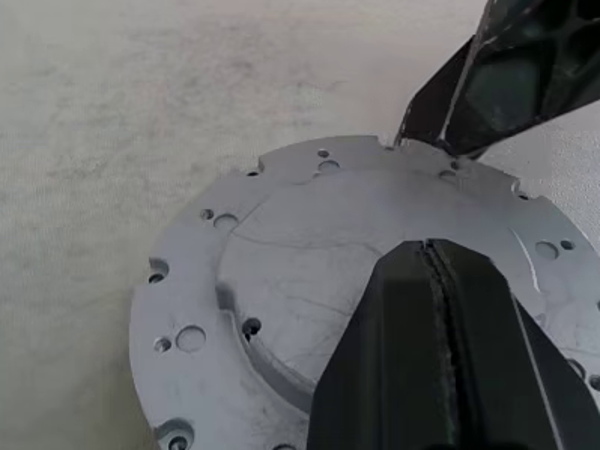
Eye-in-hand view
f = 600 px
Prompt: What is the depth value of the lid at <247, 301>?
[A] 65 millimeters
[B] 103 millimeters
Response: B

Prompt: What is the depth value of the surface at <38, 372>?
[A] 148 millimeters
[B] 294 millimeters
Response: A

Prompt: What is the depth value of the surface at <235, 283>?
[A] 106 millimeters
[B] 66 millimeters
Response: A

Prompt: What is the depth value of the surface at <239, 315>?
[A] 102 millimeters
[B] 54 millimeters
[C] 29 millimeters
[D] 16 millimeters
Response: A

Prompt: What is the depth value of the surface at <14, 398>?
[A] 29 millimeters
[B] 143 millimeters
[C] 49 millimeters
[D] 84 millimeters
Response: B

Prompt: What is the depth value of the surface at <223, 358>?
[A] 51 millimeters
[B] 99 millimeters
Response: B

